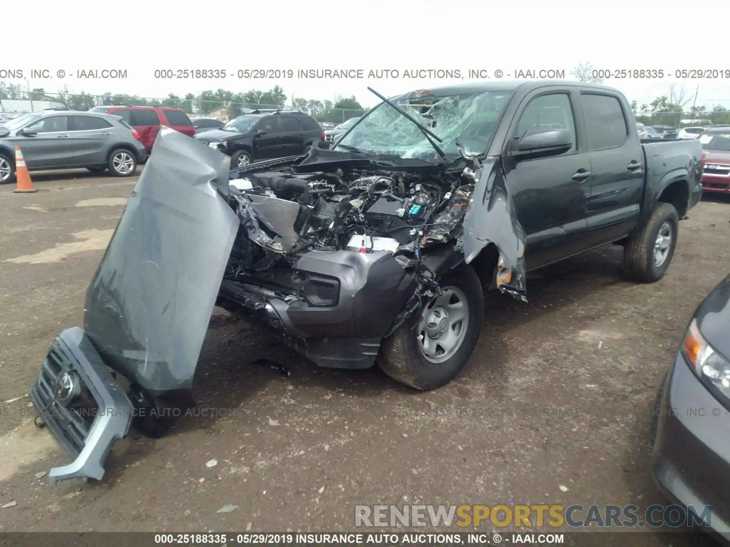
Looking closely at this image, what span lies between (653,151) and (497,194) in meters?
2.75

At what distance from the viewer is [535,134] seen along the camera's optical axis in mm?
3496

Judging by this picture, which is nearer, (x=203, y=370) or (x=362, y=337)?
(x=362, y=337)

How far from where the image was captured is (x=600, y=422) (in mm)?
2984

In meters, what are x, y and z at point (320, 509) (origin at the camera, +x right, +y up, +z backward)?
(-0.20, -1.07, -2.33)

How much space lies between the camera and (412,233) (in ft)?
9.76

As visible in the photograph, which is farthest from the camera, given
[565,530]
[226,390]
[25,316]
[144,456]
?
[25,316]

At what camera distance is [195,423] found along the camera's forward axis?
9.68 ft

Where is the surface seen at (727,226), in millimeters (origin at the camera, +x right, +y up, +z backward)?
(5869, 766, -8367)

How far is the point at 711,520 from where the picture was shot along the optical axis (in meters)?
1.82

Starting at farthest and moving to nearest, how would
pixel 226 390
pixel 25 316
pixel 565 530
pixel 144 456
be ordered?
pixel 25 316 > pixel 226 390 > pixel 144 456 > pixel 565 530

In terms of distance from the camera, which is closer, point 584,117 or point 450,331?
point 450,331

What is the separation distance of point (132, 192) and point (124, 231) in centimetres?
27

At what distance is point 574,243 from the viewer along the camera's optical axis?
4.20 metres

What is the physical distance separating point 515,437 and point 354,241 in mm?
1409

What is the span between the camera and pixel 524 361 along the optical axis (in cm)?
370

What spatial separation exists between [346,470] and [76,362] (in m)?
1.49

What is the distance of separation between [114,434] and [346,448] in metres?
1.13

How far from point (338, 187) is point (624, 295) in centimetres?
317

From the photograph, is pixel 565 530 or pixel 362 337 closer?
pixel 565 530

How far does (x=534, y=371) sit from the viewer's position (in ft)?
11.7

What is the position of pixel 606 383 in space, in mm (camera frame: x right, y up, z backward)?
(1596, -725, -3414)

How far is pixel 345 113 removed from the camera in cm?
2877
